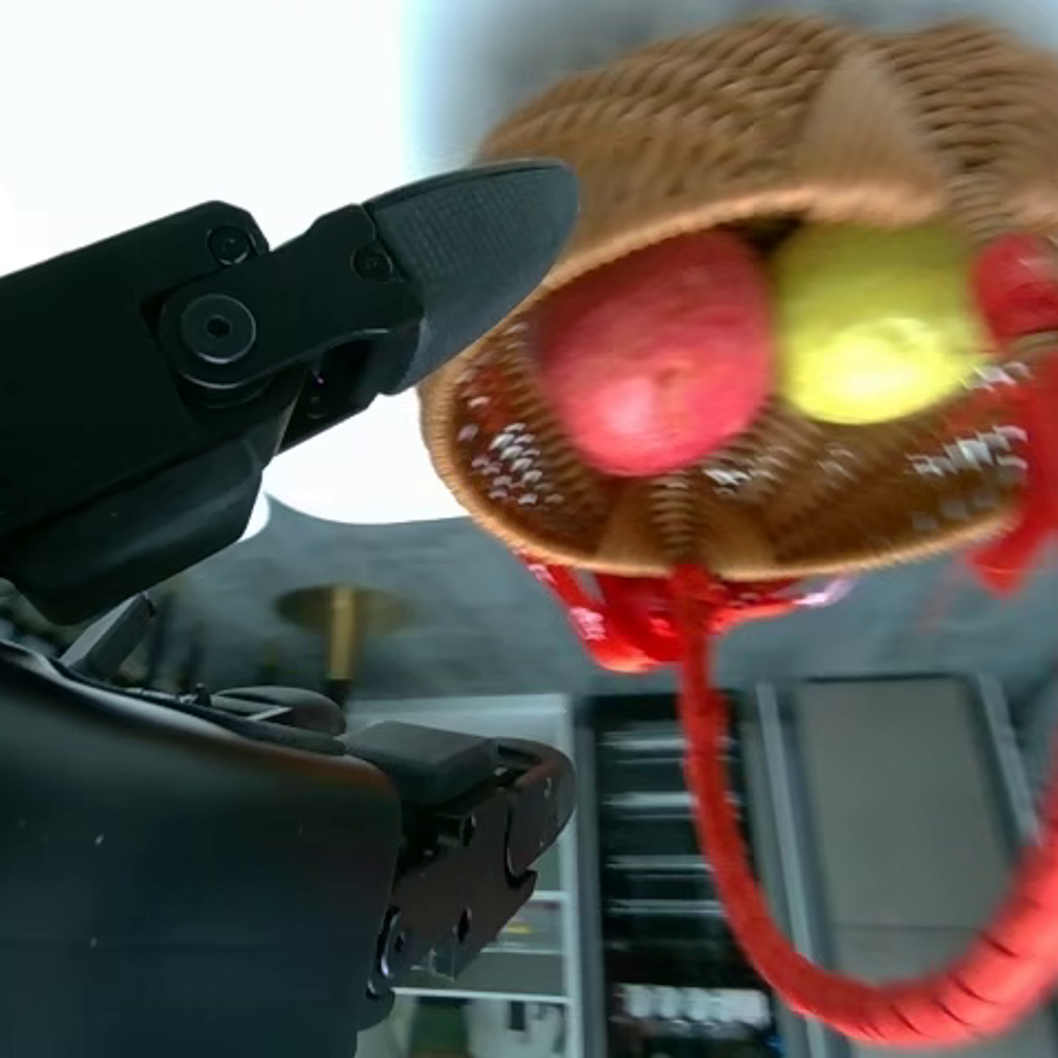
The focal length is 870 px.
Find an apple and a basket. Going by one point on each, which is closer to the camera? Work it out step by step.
Apple: pixel (653, 353), depth ≈ 21.3 cm
Basket: pixel (732, 133), depth ≈ 15.6 cm
Depths: 15.6 < 21.3
Closer to the camera: basket
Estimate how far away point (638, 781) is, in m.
3.19
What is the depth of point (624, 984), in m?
3.10
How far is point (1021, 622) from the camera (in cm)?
227.3
